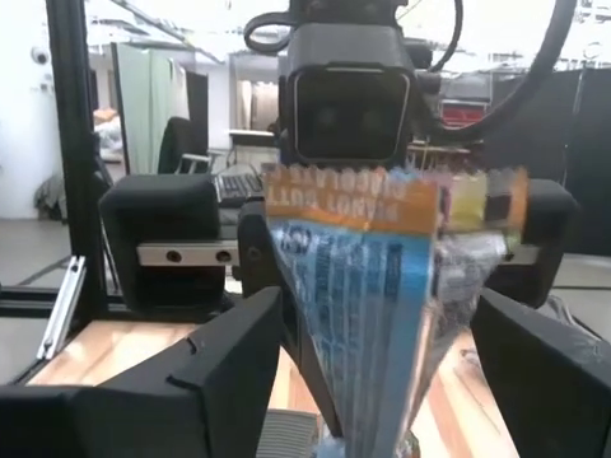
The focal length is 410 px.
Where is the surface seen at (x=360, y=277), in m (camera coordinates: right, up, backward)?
(0.009, -0.008, -0.068)

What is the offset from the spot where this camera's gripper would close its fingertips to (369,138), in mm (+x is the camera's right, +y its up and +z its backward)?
(7, 57, -62)

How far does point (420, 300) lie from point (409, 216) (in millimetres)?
15

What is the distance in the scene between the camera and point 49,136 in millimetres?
4543

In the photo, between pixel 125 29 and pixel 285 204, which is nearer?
pixel 285 204

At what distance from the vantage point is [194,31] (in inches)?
175.46

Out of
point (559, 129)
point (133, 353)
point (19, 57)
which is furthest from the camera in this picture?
point (19, 57)

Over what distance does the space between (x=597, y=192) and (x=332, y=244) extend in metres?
4.34

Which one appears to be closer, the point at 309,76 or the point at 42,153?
the point at 309,76

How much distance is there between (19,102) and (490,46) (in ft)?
15.03

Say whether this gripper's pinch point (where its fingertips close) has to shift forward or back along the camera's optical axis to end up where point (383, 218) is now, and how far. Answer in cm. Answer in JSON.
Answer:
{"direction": "back", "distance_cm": 4.4}

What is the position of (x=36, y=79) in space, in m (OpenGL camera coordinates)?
(-2.670, 1.492, -4.353)

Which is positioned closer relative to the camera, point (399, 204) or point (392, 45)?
point (399, 204)

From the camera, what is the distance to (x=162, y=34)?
4497mm

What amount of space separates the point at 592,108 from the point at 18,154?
5.51 m

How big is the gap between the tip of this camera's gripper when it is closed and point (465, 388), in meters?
0.52

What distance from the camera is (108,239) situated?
0.549 feet

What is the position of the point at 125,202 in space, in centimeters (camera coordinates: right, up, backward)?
(-6.7, 1.0, -16.1)

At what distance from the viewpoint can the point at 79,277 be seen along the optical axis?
67.3 centimetres

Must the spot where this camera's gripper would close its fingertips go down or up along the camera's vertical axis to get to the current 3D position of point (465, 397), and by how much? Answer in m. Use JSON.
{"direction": "down", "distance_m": 0.204}

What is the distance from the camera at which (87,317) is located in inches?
27.71

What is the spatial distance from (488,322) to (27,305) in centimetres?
80.2

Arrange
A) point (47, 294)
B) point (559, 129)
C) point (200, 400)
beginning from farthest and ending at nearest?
point (559, 129) > point (47, 294) > point (200, 400)

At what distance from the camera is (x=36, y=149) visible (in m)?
4.51

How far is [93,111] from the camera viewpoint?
640mm

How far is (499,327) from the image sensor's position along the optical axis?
8.6 cm
